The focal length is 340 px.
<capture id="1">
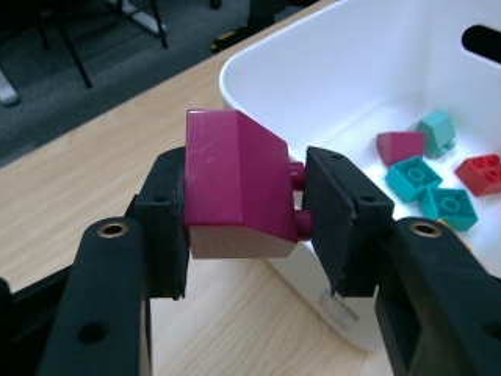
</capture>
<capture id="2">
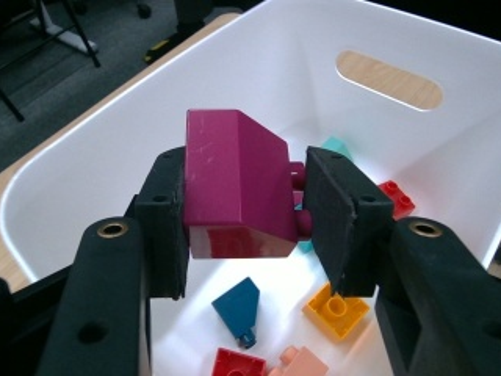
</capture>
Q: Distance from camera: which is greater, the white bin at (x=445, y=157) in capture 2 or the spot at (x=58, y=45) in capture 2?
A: spot at (x=58, y=45) in capture 2
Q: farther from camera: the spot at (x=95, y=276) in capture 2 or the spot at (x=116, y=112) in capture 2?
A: spot at (x=116, y=112) in capture 2
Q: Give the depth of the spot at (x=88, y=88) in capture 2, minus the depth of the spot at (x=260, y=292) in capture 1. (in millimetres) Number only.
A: 1258
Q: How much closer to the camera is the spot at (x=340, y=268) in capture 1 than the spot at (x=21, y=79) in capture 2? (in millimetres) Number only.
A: 1491
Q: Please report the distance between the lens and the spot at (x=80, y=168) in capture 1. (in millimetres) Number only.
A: 340
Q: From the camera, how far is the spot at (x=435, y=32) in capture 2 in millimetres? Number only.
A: 221
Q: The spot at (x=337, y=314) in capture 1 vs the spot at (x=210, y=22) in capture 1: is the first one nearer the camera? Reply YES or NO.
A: YES
